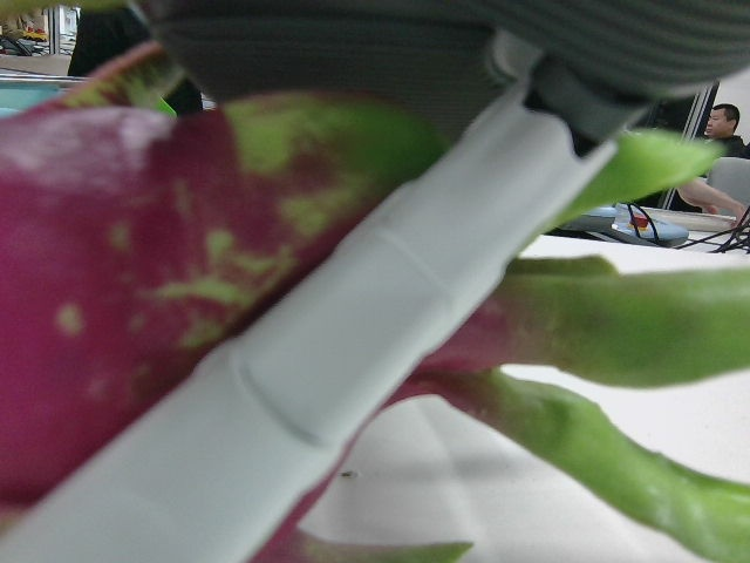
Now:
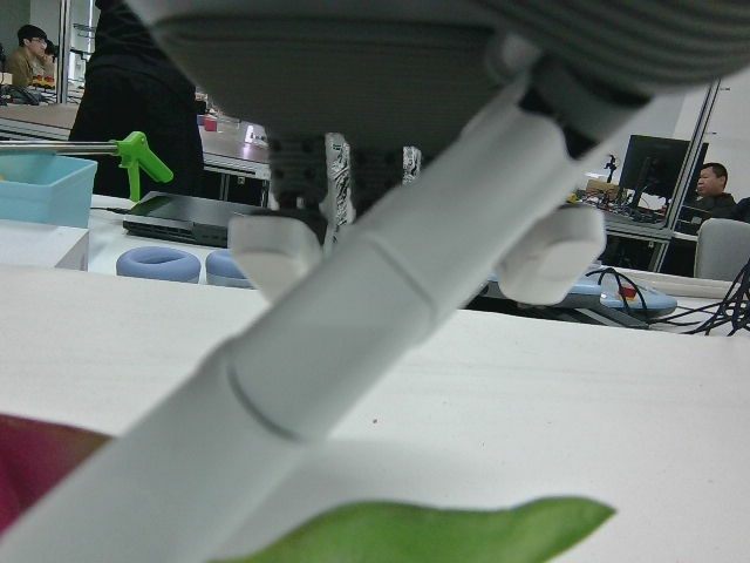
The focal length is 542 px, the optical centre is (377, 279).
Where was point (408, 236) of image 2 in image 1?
moved
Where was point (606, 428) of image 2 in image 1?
hidden
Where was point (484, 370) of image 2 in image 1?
hidden
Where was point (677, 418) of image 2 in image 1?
hidden
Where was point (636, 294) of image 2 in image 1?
[648, 224]
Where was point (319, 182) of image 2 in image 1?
moved
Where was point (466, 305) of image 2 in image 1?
hidden
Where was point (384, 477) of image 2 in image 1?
hidden
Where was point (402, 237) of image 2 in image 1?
moved
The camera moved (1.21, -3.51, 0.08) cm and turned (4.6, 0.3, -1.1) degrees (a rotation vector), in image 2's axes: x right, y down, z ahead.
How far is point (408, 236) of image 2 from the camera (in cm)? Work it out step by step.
In image 1: it moved, so can't triangulate
Estimated depth ≈ 6.9 cm
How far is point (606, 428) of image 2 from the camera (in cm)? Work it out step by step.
In image 1: hidden, so can't triangulate
Estimated depth ≈ 33.5 cm
